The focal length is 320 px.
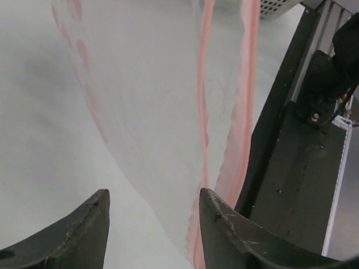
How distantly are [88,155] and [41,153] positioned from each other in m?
0.057

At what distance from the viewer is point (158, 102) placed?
477mm

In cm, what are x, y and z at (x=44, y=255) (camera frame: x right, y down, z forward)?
(-3.2, 2.9, 7.0)

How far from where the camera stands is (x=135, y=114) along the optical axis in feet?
1.482

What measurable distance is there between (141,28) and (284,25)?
0.327 m

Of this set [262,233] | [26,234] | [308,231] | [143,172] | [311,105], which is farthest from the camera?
[311,105]

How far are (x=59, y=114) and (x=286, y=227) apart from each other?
348 mm

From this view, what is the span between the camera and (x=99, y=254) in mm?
118

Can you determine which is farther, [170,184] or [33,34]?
[33,34]

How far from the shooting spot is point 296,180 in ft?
1.605

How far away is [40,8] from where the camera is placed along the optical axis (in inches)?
19.29

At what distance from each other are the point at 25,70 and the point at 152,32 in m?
0.218

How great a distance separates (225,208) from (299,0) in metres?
0.598

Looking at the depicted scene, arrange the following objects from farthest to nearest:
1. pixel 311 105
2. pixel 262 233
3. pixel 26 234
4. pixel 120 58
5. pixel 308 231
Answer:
pixel 311 105, pixel 120 58, pixel 308 231, pixel 26 234, pixel 262 233

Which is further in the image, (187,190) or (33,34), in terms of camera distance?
(33,34)

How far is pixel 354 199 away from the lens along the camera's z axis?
0.513m

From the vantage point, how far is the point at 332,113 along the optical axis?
58.3cm

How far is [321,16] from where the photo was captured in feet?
2.462

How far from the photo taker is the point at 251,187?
460 millimetres

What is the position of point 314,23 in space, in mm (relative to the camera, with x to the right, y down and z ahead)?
(300, -247, 741)

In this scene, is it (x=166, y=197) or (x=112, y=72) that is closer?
(x=166, y=197)

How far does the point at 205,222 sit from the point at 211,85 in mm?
417

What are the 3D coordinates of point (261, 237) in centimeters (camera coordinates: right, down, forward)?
(2.4, 3.0, 9.2)
